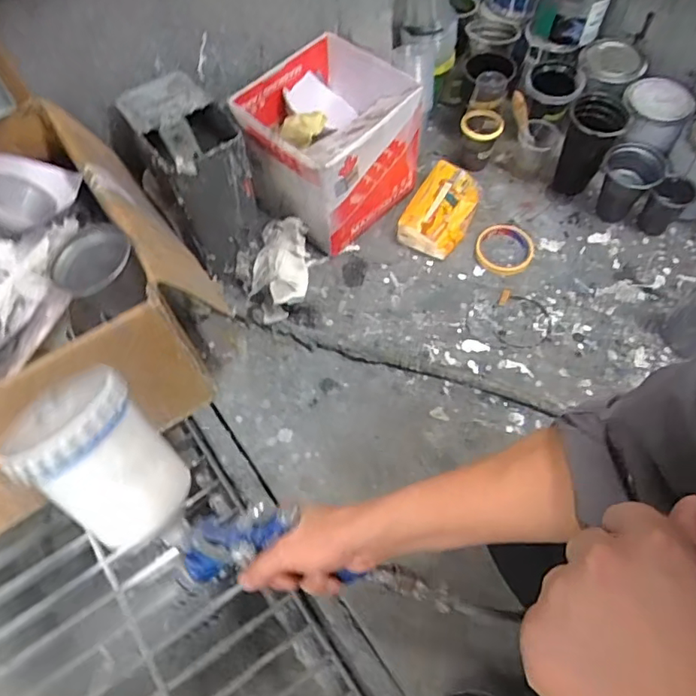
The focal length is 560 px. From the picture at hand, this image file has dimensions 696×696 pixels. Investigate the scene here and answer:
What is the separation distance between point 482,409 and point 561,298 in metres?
0.24

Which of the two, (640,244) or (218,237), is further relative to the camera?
(640,244)

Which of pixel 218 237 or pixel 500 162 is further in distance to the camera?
pixel 500 162

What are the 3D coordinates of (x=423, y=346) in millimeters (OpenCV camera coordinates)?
(115, -2, 848)

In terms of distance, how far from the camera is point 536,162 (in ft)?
3.15

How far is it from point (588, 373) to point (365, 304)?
351 mm

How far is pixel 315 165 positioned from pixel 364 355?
0.28 meters

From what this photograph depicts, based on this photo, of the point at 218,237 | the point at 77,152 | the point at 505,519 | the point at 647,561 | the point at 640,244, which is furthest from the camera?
the point at 640,244

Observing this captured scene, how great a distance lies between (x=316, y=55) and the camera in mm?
891

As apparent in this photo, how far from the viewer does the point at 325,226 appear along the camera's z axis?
86.5 cm

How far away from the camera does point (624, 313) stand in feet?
2.88

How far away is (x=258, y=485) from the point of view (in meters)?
0.75

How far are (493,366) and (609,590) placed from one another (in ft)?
2.04

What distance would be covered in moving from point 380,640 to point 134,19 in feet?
2.71

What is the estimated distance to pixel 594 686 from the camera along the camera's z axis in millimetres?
212

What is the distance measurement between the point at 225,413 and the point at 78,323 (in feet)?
0.78

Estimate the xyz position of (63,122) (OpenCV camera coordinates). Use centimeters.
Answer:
(-35.2, -27.8, 68.7)

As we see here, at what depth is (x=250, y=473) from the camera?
2.486ft

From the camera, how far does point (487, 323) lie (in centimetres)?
86.7

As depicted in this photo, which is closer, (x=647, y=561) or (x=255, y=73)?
(x=647, y=561)

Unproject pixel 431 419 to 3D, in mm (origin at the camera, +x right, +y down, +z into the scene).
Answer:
(119, 102, 791)

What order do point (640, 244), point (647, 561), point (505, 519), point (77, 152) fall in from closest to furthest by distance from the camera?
point (647, 561), point (505, 519), point (77, 152), point (640, 244)

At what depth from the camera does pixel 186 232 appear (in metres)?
0.79
